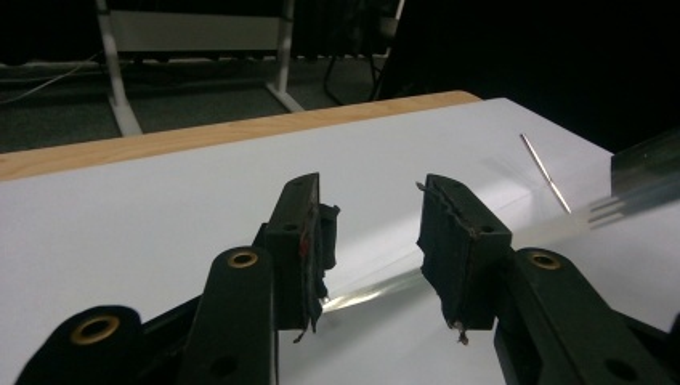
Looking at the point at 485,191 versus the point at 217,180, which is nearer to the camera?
the point at 217,180

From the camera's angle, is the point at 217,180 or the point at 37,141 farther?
the point at 37,141

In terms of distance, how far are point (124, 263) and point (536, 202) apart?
37.5 centimetres

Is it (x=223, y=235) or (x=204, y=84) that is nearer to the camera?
(x=223, y=235)

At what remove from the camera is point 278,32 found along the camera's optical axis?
1.73 metres

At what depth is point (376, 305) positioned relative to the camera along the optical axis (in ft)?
0.74

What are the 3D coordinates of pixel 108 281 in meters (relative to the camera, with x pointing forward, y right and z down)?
(0.203, -0.137, 0.052)

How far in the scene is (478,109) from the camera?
0.55m

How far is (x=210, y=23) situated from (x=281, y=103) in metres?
0.49

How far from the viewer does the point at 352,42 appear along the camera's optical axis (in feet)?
5.64

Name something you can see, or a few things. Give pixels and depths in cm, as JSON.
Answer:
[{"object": "strip", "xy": [369, 295], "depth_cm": 23.2}, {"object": "thin metal pin", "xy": [542, 169], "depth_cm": 43.1}]

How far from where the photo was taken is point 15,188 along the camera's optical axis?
244 millimetres

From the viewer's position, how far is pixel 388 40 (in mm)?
1633

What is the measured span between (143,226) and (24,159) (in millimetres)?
143

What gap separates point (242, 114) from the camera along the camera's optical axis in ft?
5.48

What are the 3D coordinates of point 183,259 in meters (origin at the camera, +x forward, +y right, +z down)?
(0.226, -0.102, 0.043)

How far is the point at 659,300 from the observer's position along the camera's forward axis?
0.28 metres

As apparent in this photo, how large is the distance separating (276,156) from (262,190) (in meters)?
0.05
